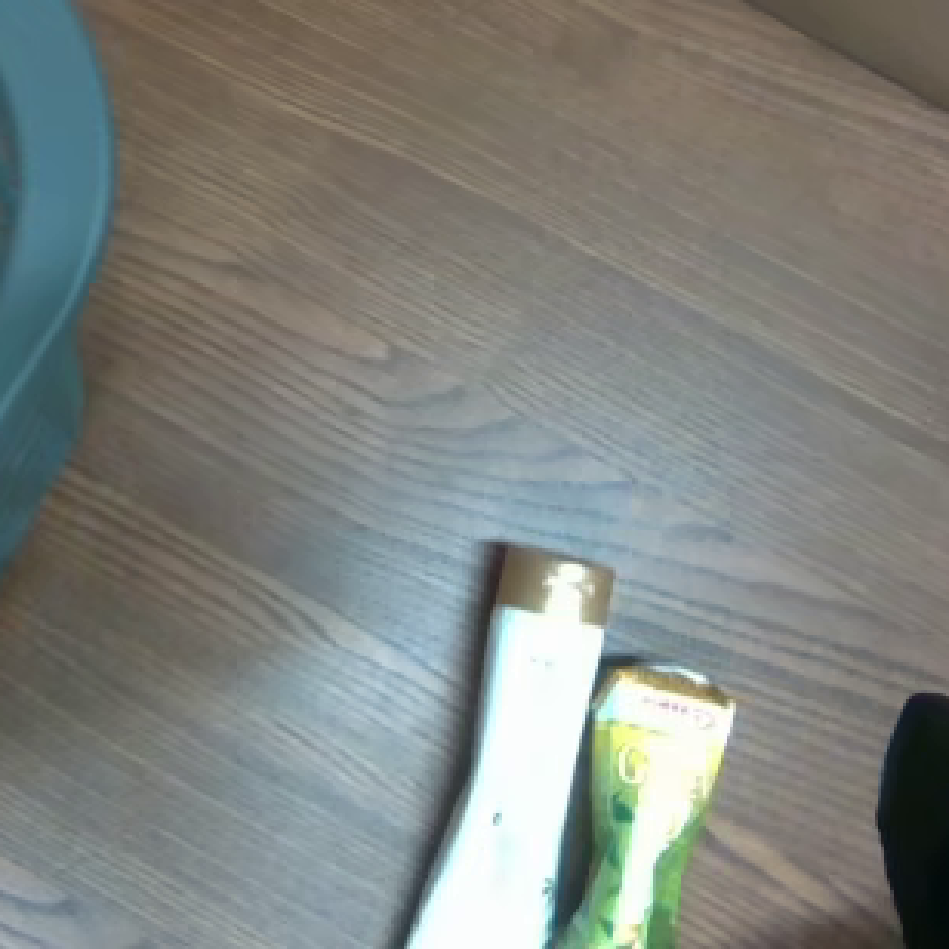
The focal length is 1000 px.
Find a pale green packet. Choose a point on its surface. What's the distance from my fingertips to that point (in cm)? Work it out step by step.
Where the fingertips would meet: at (331, 753), depth ≈ 9.5 cm
Pale green packet: at (660, 716), depth ≈ 41.9 cm
Forward = object depth - fingertip depth = 41.9 - 9.5 = 32.4 cm
Right of the fingertips ≈ 13.5 cm
Down from the fingertips ≈ 10.0 cm
Distance = √(forward² + right² + down²) = √(32.4² + 13.5² + 10.0²) = 36.5 cm
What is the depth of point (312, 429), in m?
0.468
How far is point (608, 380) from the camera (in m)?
0.482
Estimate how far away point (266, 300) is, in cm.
47.6
